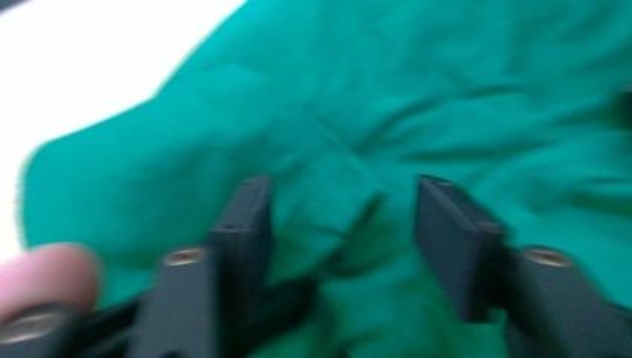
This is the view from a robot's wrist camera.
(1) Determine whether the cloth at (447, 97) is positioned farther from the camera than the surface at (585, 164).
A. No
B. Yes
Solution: B. Yes
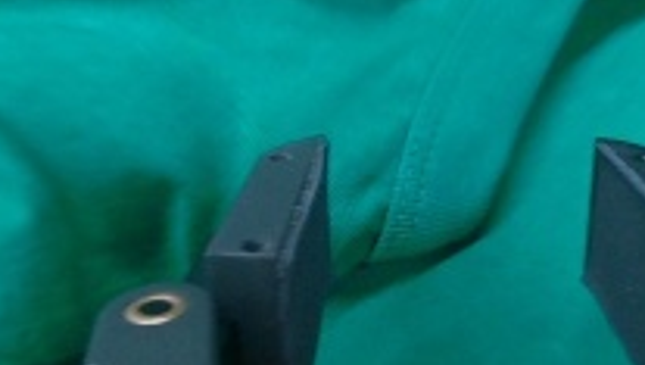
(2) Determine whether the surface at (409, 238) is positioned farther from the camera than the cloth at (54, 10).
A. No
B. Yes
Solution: A. No
